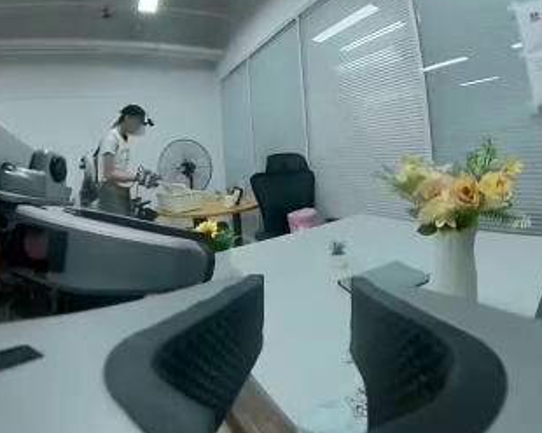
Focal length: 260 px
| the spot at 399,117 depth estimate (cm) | 128 |
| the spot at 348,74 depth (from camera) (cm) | 152 |
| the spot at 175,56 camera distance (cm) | 321 |
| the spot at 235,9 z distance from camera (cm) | 277 |
